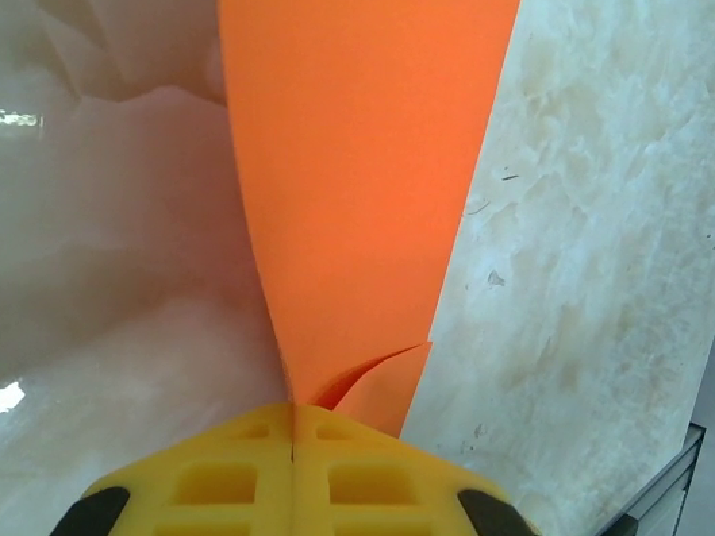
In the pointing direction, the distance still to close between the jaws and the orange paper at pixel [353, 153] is 7 cm.
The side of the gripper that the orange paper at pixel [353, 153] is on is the right.
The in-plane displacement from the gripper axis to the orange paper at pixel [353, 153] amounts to 2 cm to the right and 3 cm up.
